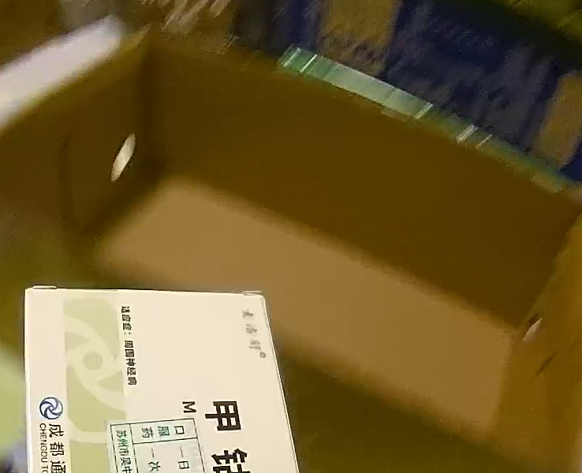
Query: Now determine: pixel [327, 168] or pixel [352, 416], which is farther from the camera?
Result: Pixel [327, 168]
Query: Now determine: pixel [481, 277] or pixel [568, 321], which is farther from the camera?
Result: Pixel [481, 277]
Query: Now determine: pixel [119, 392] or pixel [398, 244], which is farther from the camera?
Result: Pixel [398, 244]
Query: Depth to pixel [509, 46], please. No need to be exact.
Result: 40 centimetres
